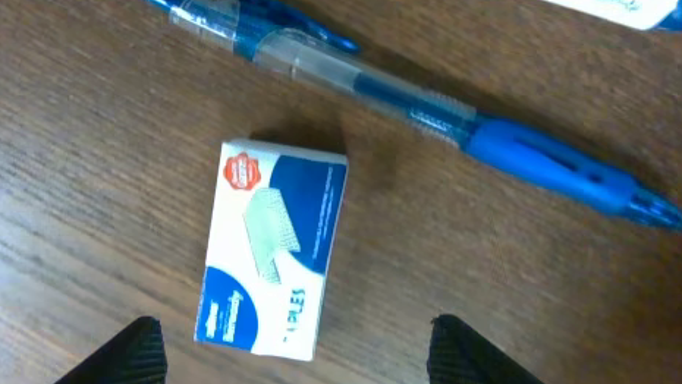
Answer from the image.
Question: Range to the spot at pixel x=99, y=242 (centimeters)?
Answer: 13.4

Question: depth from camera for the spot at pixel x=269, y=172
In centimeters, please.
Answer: 11.3

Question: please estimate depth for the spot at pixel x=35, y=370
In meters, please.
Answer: 0.141

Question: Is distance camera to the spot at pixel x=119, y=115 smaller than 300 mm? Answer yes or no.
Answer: Yes.

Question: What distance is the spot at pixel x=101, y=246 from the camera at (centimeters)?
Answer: 13.4

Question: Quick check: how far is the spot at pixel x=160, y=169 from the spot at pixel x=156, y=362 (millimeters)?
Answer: 58

